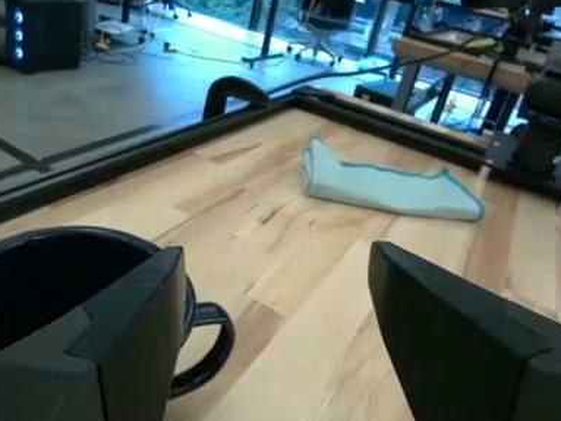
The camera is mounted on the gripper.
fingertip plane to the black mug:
10.9 cm
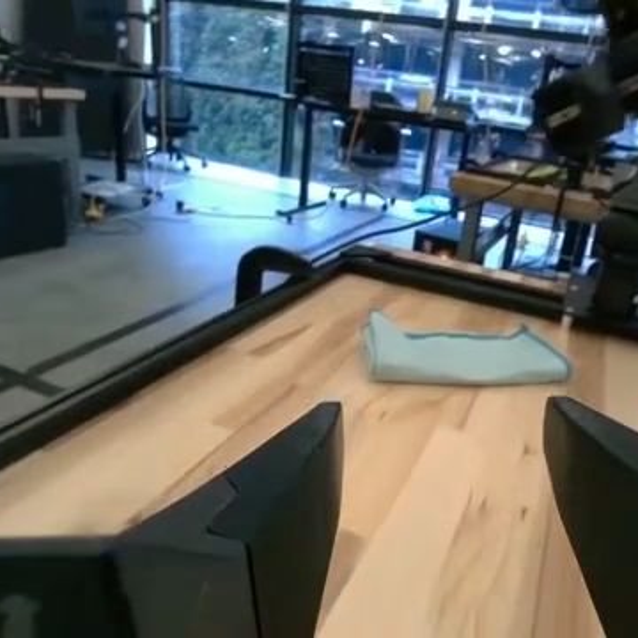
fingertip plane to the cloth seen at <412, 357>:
40.7 cm
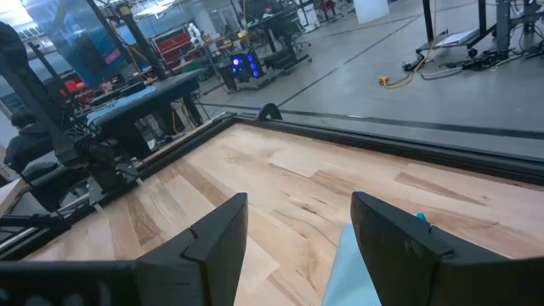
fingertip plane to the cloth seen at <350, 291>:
8.7 cm
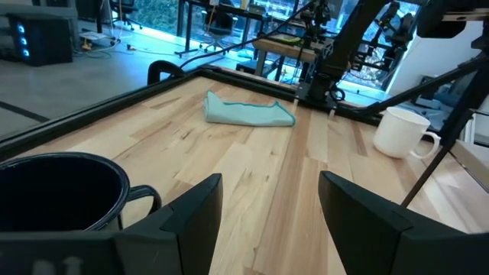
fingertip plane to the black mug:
8.7 cm
